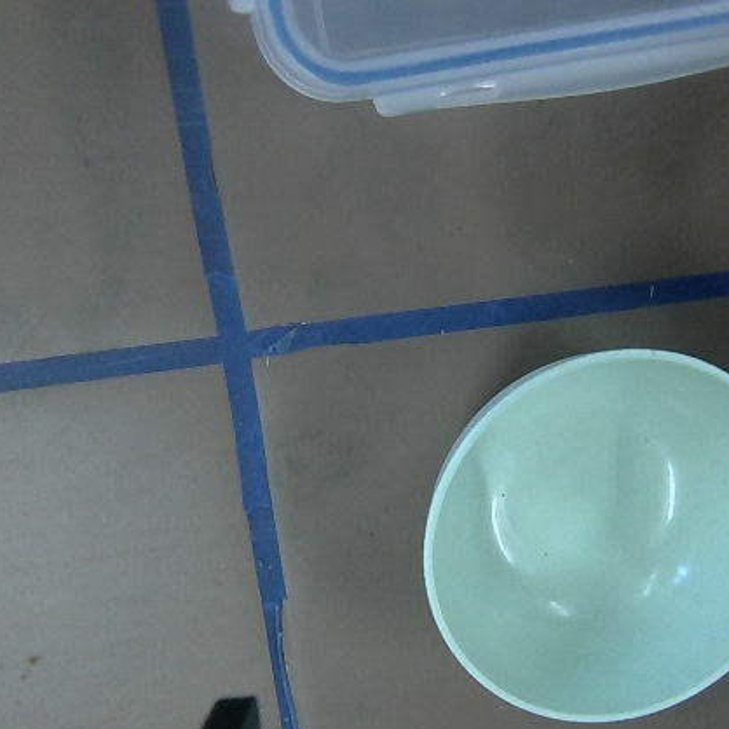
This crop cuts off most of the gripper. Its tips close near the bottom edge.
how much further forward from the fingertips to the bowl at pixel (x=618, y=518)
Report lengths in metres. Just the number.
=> 0.172
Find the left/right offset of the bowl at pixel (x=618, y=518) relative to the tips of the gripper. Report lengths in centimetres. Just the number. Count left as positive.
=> -6.0
